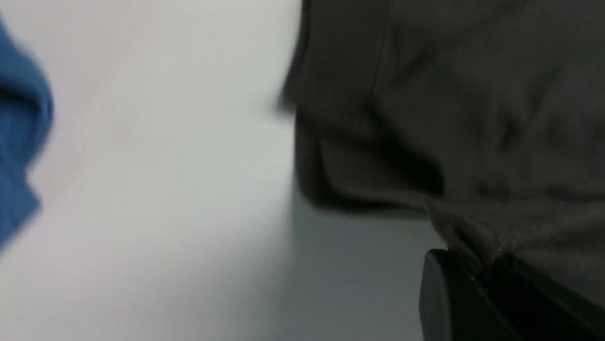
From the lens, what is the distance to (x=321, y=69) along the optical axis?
0.286 m

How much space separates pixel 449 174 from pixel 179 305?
18.3 cm

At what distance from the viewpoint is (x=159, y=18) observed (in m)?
0.279

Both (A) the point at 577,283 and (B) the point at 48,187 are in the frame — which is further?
(B) the point at 48,187

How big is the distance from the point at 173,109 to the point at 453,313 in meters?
0.226

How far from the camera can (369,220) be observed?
0.278m

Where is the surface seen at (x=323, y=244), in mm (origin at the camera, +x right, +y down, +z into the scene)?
(13, 46, 273)

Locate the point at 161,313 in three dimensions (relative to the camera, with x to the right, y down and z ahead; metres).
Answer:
(-0.083, 0.085, 0.256)

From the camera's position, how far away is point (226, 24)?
0.284 meters

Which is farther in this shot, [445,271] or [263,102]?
[263,102]

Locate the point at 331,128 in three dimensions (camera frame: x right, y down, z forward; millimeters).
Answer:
(19, -27, 280)

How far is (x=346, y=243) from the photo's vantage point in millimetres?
274

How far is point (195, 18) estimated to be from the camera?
0.282m

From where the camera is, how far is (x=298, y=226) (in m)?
0.272

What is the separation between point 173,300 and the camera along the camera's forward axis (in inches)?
10.16

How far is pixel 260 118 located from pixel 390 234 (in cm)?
11.2

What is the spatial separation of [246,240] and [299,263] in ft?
0.120

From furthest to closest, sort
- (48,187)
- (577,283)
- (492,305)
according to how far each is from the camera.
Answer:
(48,187), (577,283), (492,305)

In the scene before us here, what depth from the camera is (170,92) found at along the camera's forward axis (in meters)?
0.274

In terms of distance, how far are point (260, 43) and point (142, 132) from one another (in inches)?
3.73

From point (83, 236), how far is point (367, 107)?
191mm

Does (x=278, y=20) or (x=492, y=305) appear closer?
(x=492, y=305)

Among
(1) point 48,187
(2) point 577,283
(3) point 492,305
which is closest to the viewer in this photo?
(3) point 492,305
